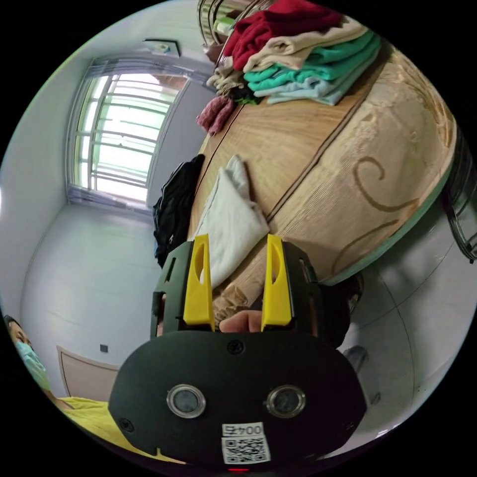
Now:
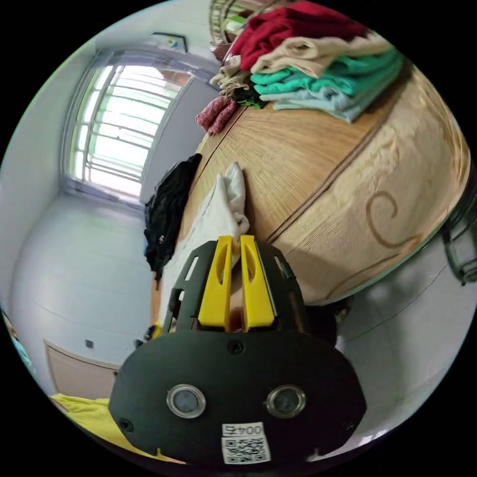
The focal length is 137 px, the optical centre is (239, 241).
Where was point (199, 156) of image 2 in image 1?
[203, 156]
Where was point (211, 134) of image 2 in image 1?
[212, 134]
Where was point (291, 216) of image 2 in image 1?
[288, 191]
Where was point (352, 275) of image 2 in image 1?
[352, 241]
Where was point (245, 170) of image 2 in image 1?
[246, 161]
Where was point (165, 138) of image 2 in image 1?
[167, 142]
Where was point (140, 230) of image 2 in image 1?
[150, 234]
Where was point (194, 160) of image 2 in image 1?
[197, 161]
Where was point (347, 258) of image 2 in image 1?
[344, 223]
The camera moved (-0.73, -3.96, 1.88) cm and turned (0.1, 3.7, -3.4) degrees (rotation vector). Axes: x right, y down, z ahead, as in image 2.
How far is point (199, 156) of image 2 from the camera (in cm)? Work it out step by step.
In image 1: (203, 156)
Lens distortion: too large to triangulate
Depth ≈ 105.0 cm
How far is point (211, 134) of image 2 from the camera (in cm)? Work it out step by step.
In image 1: (212, 134)
Lens distortion: too large to triangulate
Depth ≈ 91.8 cm
